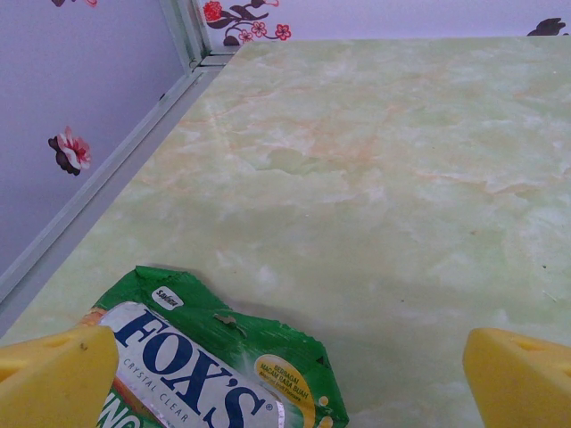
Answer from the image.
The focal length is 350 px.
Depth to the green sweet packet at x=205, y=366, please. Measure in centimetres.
14.4 centimetres from the camera.

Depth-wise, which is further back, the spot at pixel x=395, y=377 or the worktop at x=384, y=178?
I think the worktop at x=384, y=178.

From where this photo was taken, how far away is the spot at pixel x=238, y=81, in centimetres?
About 35.3 centimetres from the camera.

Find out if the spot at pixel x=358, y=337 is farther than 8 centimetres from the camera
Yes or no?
Yes

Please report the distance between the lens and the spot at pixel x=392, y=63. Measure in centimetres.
Looks like 33.5 centimetres.

